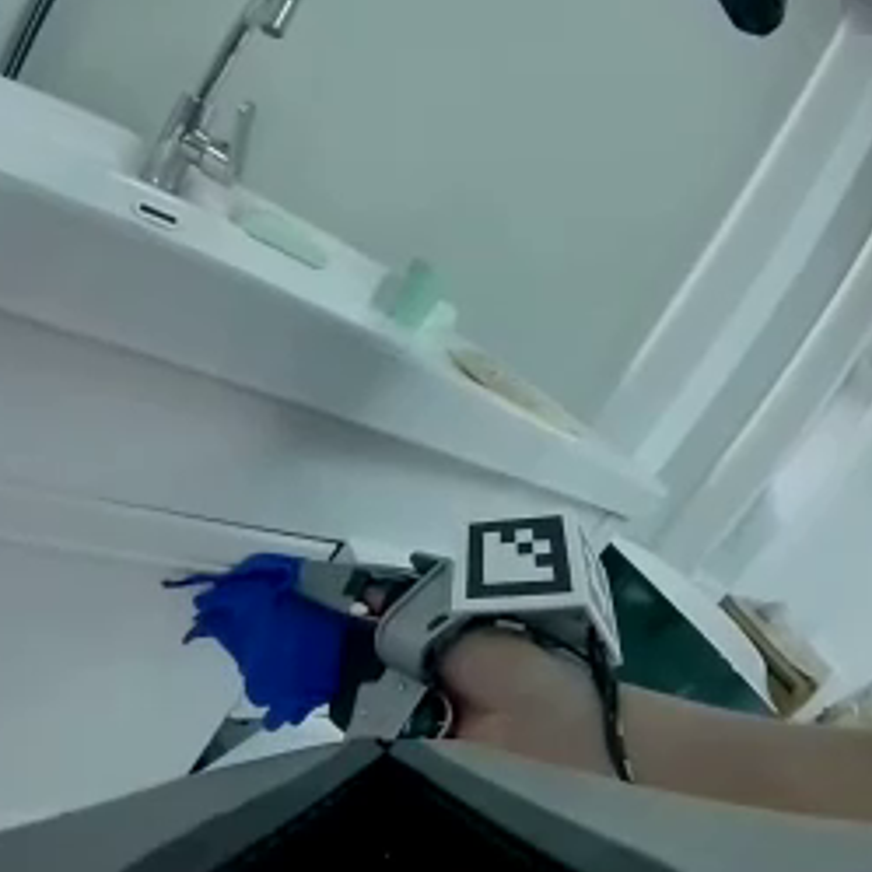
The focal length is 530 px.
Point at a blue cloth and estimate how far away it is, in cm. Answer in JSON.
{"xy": [281, 639], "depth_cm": 32.1}
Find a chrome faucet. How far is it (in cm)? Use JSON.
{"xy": [190, 145], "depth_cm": 50.9}
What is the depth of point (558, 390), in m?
1.409
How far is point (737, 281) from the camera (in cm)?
134.2
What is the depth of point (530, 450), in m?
0.394
